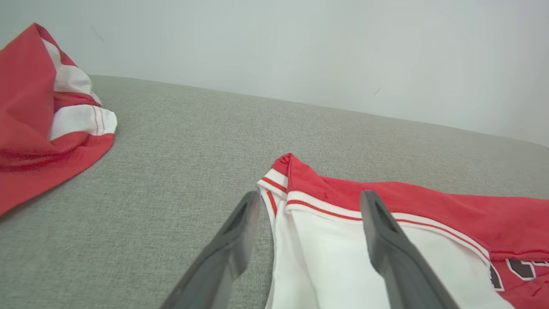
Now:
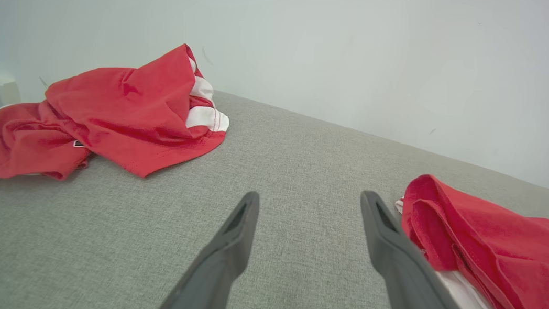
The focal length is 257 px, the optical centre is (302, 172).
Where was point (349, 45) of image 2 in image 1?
[270, 2]
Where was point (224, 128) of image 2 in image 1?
[111, 128]
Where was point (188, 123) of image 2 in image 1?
[53, 133]
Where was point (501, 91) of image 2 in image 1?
[437, 39]
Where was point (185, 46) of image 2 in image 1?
[35, 26]
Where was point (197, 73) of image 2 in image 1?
[66, 60]
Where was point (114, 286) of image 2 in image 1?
out of view
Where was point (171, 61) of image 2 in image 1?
[19, 51]
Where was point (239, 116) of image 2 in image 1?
[138, 107]
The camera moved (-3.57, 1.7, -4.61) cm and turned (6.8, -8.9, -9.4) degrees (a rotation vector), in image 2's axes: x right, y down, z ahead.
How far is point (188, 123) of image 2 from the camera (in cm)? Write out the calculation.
Same point in image 1: (53, 133)
Lens distortion: too large to triangulate
Depth ≈ 27.6 cm
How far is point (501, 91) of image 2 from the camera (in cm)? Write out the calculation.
Same point in image 1: (437, 39)
Lens distortion: too large to triangulate
Depth ≈ 54.8 cm
